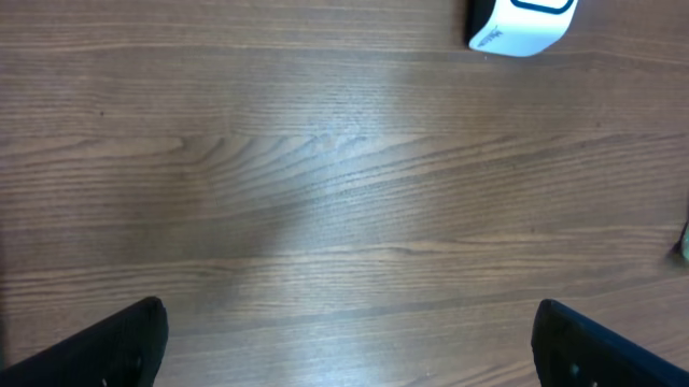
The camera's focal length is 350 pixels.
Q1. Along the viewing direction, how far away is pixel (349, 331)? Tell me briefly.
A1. In camera coordinates, pixel (349, 331) has a depth of 0.388 meters.

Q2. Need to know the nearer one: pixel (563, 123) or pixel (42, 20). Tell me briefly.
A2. Depth-wise, of pixel (563, 123) and pixel (42, 20), the nearer is pixel (42, 20).

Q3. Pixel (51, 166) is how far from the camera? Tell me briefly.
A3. Judging by eye, pixel (51, 166) is 0.316 meters from the camera.

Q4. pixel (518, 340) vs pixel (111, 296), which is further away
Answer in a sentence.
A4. Comparing pixel (518, 340) with pixel (111, 296), the object at greater depth is pixel (518, 340).

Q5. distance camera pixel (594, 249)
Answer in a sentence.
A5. From the viewpoint of this photo, pixel (594, 249) is 0.455 meters away.

